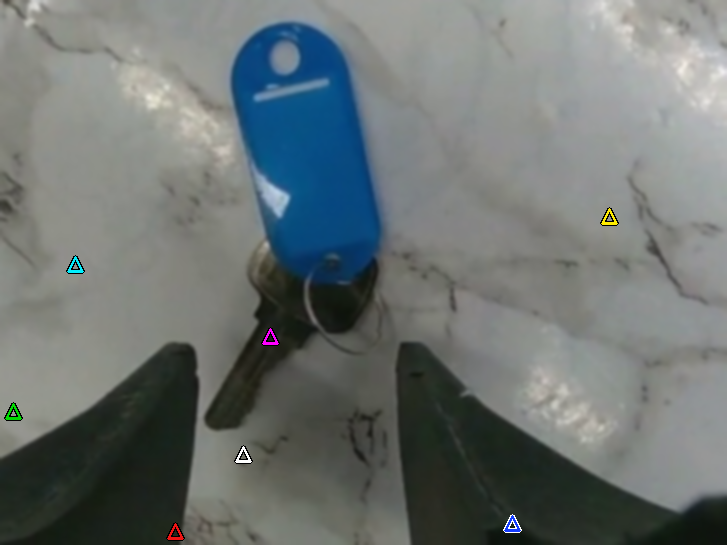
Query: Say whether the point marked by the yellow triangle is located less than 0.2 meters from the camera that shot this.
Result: yes
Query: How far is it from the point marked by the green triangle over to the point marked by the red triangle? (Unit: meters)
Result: ~0.073 meters
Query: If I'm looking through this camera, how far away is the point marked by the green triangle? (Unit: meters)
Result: ~0.178 meters
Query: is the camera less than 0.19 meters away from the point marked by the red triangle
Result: yes
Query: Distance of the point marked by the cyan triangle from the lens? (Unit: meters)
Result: ~0.165 meters
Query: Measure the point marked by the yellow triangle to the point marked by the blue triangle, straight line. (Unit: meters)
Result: ~0.094 meters
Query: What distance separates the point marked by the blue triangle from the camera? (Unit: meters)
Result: ~0.070 meters
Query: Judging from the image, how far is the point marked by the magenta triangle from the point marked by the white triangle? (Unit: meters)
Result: ~0.030 meters
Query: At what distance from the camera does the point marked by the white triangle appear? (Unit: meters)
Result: ~0.176 meters
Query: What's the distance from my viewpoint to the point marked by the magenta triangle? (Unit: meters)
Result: ~0.163 meters
